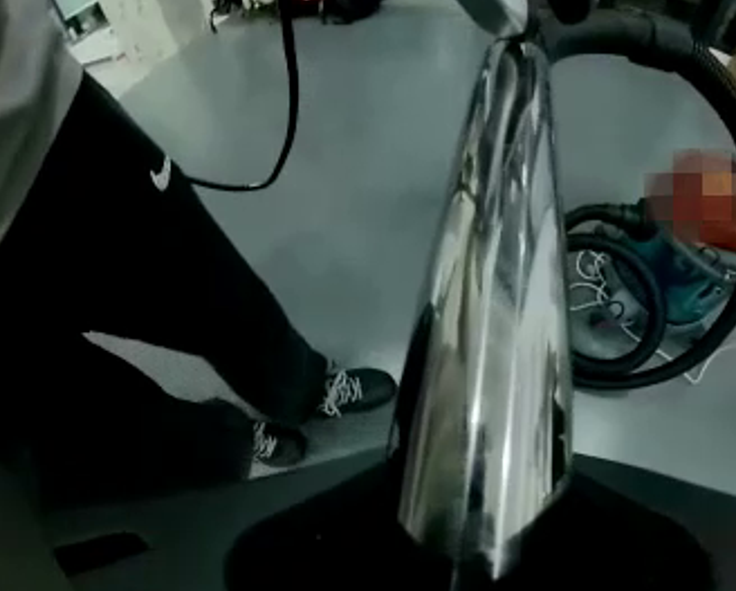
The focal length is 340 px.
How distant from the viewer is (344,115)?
4.643 feet

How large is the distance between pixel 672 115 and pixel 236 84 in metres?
2.348

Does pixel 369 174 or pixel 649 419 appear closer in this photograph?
pixel 649 419

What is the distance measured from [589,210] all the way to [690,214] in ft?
0.728

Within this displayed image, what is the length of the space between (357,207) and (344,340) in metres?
0.462

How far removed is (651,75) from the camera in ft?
4.258

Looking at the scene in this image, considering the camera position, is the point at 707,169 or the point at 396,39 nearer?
the point at 707,169

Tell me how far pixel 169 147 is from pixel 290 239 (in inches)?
40.58

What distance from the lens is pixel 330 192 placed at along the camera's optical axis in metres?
1.198

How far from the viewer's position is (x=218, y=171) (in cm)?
139.3

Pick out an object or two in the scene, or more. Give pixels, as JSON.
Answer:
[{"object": "chrome wand", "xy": [492, 284]}]

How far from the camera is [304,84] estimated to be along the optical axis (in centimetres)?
162.0

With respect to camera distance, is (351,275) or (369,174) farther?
(369,174)

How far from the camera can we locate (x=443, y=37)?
1.685 meters

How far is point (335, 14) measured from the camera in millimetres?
1961

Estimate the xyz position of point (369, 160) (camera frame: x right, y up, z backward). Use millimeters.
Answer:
(-11, 502, -1244)

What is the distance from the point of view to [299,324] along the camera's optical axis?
979 mm

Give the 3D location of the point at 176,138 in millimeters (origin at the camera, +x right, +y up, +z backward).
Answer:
(-1001, 758, -1616)
